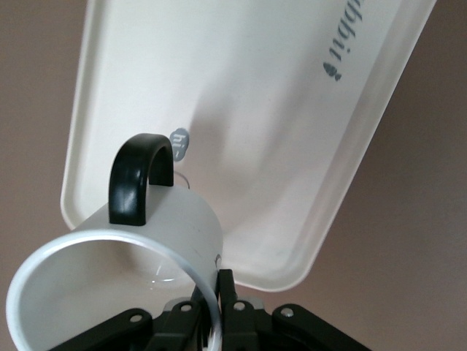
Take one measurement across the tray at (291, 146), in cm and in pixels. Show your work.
Actual size ≈ 23.9 cm
Edges: (73, 108), (366, 147)
Apparent size = √((366 - 73)² + (147 - 108)²) = 296 px
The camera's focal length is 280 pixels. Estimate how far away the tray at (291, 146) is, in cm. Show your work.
Depth = focal length × actual size / apparent size = 280 × 23.9 / 296 = 22.6 cm
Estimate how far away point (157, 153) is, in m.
0.158
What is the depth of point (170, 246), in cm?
11.5
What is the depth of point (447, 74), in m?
0.216
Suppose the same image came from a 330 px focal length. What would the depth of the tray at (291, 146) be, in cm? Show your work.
Depth = focal length × actual size / apparent size = 330 × 23.9 / 296 = 26.6 cm
